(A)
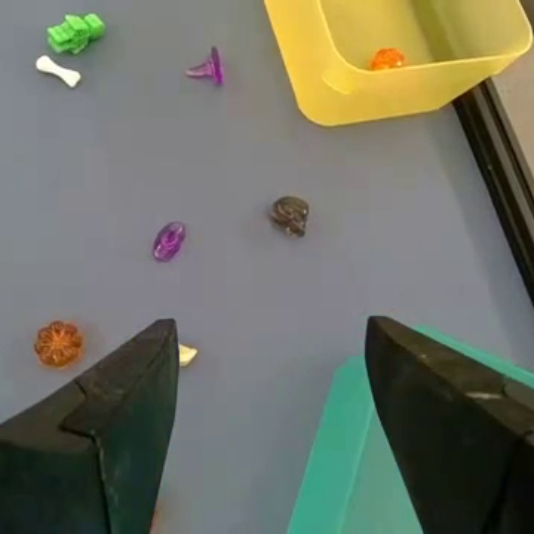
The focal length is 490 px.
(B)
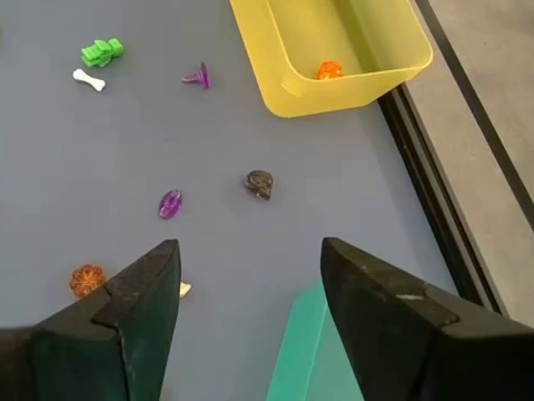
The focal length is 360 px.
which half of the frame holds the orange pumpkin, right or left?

Left

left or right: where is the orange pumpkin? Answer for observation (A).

Left

